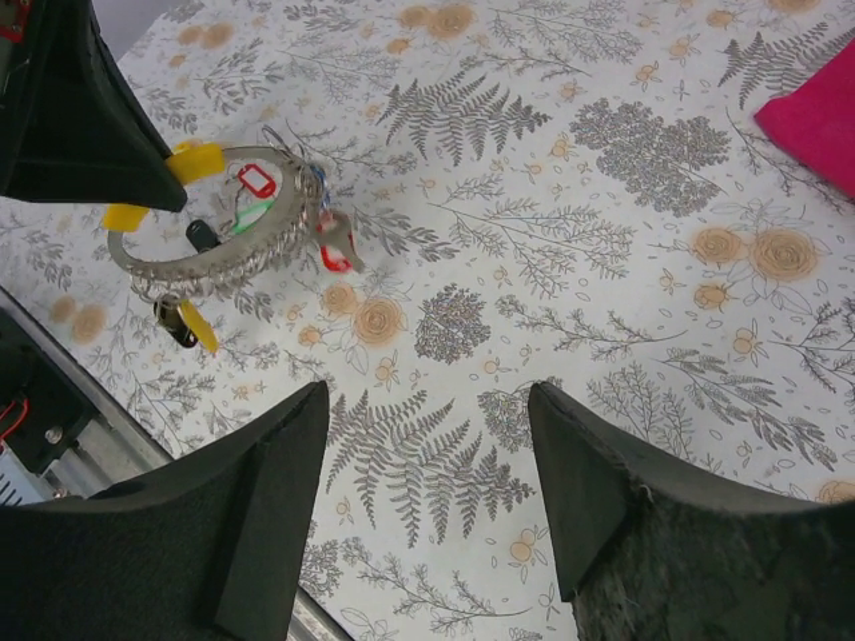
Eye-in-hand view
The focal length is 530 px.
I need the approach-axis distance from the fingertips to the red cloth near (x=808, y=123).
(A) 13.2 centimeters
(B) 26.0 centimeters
(B) 26.0 centimeters

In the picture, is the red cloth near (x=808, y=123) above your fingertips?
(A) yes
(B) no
(A) yes

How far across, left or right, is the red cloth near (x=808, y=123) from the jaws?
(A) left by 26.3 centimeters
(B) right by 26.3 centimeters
(B) right by 26.3 centimeters

